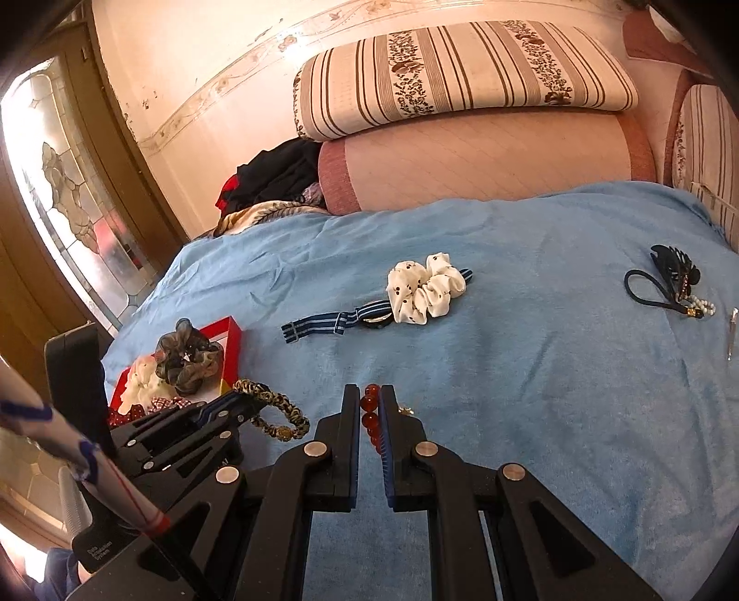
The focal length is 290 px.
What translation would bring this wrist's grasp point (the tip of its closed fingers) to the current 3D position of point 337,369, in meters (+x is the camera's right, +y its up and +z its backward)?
(-0.029, -0.014, -0.155)

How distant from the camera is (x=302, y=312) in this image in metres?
0.364

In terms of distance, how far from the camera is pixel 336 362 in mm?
291

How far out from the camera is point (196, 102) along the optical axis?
2.300ft

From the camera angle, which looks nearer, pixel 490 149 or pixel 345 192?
pixel 490 149

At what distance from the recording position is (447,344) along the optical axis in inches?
10.25

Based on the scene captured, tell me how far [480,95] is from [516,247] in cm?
29.4

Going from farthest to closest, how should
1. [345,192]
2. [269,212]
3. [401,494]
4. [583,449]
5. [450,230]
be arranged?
[269,212]
[345,192]
[450,230]
[583,449]
[401,494]

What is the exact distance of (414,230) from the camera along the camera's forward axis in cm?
43.8

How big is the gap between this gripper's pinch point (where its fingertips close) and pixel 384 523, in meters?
0.109

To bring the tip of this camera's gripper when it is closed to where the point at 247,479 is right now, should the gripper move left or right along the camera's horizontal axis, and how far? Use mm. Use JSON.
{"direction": "left", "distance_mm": 33}

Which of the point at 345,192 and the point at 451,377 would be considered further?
the point at 345,192

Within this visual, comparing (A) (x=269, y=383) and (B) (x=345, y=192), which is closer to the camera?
(A) (x=269, y=383)

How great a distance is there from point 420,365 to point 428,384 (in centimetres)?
2.3

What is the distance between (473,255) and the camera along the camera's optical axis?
0.338m

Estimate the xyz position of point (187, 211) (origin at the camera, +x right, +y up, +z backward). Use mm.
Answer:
(-844, 515, -1091)

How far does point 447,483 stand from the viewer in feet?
0.197

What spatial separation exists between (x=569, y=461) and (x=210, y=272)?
28.32 inches

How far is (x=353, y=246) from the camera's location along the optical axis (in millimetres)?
452

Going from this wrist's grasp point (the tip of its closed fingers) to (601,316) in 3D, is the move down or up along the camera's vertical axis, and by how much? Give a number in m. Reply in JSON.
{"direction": "up", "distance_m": 0.040}

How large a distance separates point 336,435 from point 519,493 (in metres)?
0.058

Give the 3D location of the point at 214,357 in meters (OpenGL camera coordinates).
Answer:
(-0.177, -0.045, -0.300)

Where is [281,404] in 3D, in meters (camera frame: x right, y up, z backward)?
(-0.056, -0.057, -0.179)

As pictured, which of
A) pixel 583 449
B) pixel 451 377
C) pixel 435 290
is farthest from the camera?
pixel 435 290

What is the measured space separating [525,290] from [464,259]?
0.307 ft

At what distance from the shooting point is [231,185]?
0.842 m

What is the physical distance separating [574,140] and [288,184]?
0.696 m
